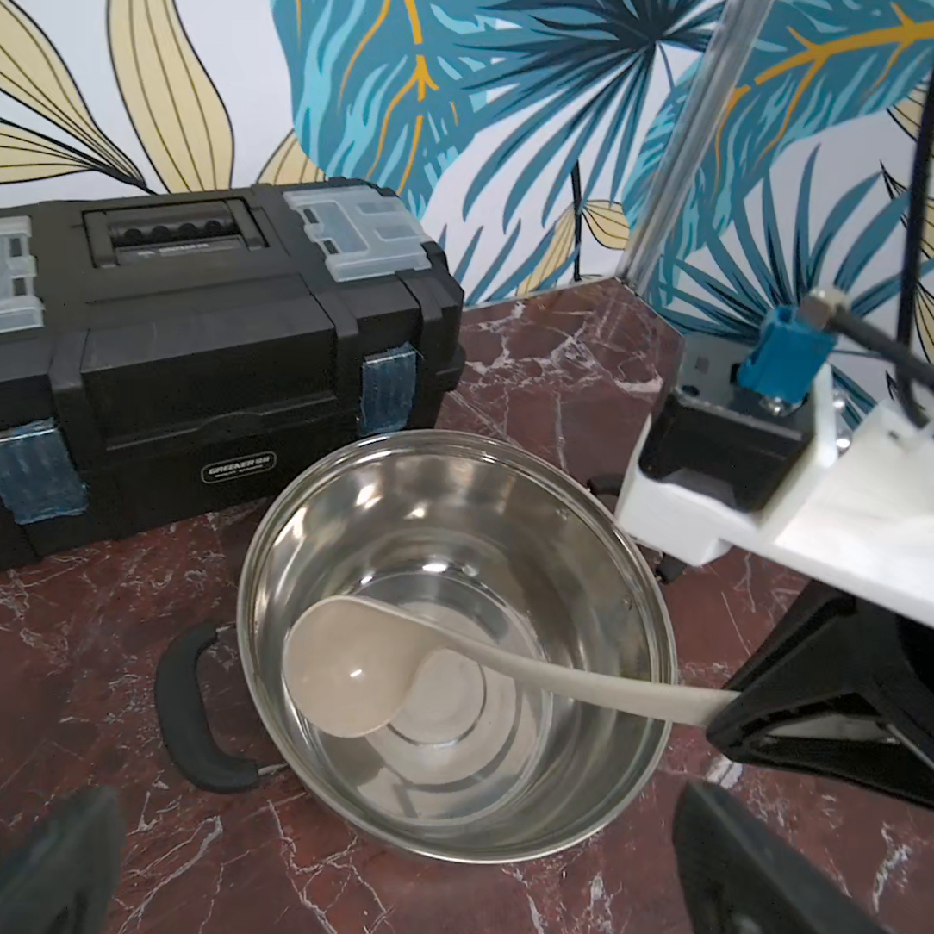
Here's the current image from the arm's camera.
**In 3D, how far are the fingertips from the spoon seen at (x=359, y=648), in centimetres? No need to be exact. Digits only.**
25

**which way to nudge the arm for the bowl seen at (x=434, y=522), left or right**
right

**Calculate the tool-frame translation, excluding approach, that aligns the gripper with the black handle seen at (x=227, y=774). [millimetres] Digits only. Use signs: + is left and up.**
+78, -146

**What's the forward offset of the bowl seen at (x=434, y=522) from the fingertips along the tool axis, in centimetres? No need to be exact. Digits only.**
33

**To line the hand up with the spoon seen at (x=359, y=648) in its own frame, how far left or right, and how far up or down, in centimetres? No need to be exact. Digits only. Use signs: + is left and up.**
+2, -15

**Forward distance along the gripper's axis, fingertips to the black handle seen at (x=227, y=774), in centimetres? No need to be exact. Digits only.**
12

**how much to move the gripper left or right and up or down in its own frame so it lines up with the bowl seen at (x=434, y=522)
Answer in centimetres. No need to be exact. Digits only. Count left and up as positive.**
-3, -15

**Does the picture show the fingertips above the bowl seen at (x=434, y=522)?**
no

